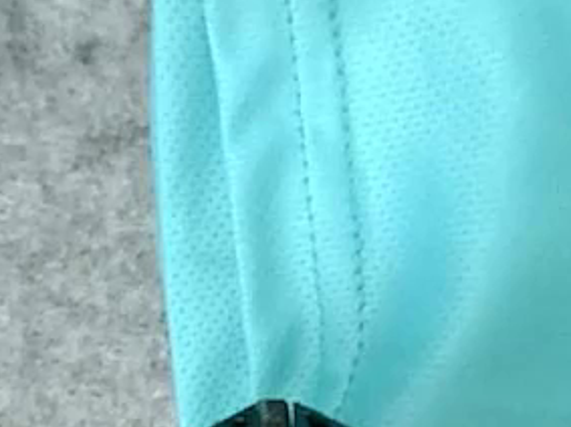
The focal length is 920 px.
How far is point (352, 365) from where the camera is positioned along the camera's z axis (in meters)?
0.127

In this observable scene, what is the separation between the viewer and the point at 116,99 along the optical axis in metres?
0.136

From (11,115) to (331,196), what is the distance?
0.160 ft

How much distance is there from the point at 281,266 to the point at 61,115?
0.040m

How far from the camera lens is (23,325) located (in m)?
0.137

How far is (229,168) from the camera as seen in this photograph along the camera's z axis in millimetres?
127

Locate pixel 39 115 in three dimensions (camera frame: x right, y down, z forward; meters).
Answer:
(-0.036, -0.014, 0.137)

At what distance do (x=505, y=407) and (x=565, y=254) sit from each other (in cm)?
2.3

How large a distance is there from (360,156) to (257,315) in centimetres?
2.6

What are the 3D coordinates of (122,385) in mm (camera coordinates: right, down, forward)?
(-24, 26, 136)

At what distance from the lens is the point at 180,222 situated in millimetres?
128

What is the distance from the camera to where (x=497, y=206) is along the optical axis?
12.4 cm

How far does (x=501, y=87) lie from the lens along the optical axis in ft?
0.406

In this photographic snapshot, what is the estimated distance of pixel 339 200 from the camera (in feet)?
0.416

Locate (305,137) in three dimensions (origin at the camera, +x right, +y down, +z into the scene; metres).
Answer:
(0.003, -0.010, 0.127)

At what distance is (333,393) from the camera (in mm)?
127

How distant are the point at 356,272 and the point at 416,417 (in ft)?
0.072

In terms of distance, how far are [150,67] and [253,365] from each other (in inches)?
1.77
